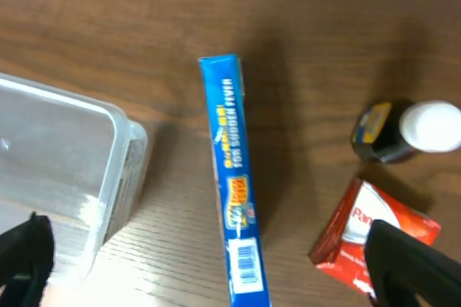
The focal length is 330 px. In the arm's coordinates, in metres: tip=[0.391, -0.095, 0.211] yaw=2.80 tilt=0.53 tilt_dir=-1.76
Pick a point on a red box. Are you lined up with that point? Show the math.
Red box: at (349, 256)
Where the gripper would land: (225, 196)
Gap right in the image ~ 0.098 m
Gap up in the image ~ -0.055 m
Image right, in the arm's axes = (cos(yaw), sin(yaw)) = (cos(2.80), sin(2.80)) = (-0.942, 0.335)
Image up, in the arm's axes = (-sin(yaw), cos(yaw)) = (-0.335, -0.942)
Move = gap right * image right + gap up * image up = 0.098 * (-0.942, 0.335) + (-0.055) * (-0.335, -0.942) = (-0.074, 0.085) m
Target = tip + move = (0.391, -0.095) + (-0.074, 0.085) = (0.317, -0.010) m
Distance to move = sqrt((-0.074)**2 + 0.085**2) = 0.113 m
Lined up (within 0.02 m)? 0.113 >= 0.02, so no
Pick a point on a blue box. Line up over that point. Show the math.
Blue box: at (229, 177)
Where the gripper would land: (225, 196)
Gap right in the image ~ 0.002 m
Gap up in the image ~ 0.012 m
Image right, in the arm's axes = (cos(yaw), sin(yaw)) = (cos(2.80), sin(2.80)) = (-0.942, 0.335)
Image up, in the arm's axes = (-sin(yaw), cos(yaw)) = (-0.335, -0.942)
Move = gap right * image right + gap up * image up = 0.002 * (-0.942, 0.335) + 0.012 * (-0.335, -0.942) = (-0.006, -0.011) m
Target = tip + move = (0.391, -0.095) + (-0.006, -0.011) = (0.385, -0.106) m
Distance to move = sqrt((-0.006)**2 + (-0.011)**2) = 0.013 m
Lined up already (within 0.02 m)? 0.013 < 0.02, so yes
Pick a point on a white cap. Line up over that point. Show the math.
White cap: at (413, 130)
Where the gripper would land: (225, 196)
Gap right in the image ~ 0.118 m
Gap up in the image ~ 0.042 m
Image right, in the arm's axes = (cos(yaw), sin(yaw)) = (cos(2.80), sin(2.80)) = (-0.942, 0.335)
Image up, in the arm's axes = (-sin(yaw), cos(yaw)) = (-0.335, -0.942)
Move = gap right * image right + gap up * image up = 0.118 * (-0.942, 0.335) + 0.042 * (-0.335, -0.942) = (-0.125, 0.000) m
Target = tip + move = (0.391, -0.095) + (-0.125, 0.000) = (0.266, -0.095) m
Distance to move = sqrt((-0.125)**2 + 0.000**2) = 0.125 m
Lined up already (within 0.02 m)? 0.125 >= 0.02, so no
